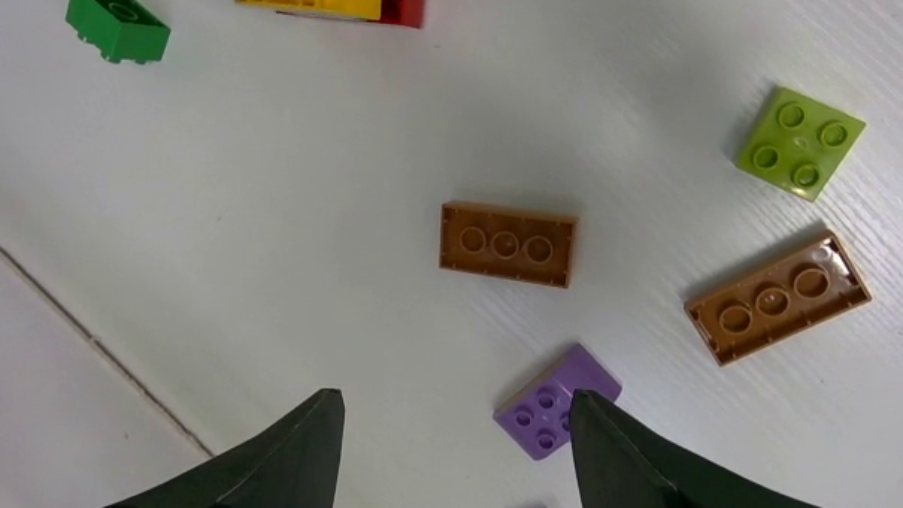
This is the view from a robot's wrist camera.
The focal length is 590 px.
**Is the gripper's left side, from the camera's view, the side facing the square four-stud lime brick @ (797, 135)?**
no

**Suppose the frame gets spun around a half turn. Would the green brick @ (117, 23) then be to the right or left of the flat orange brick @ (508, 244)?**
right

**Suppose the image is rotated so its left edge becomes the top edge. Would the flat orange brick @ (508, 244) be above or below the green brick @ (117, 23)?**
below

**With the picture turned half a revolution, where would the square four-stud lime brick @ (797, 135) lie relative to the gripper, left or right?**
left

